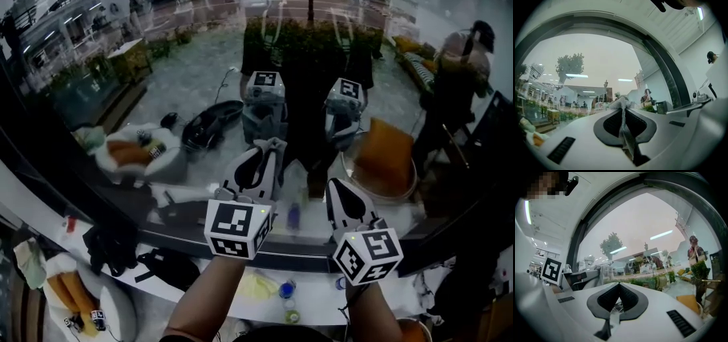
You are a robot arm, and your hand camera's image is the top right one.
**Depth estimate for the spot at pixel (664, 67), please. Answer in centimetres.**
58.6 centimetres

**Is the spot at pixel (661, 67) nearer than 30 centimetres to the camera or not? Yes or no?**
no

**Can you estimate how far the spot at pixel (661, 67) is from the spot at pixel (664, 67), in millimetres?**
63 millimetres

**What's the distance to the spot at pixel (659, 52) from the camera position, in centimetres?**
64.3 centimetres

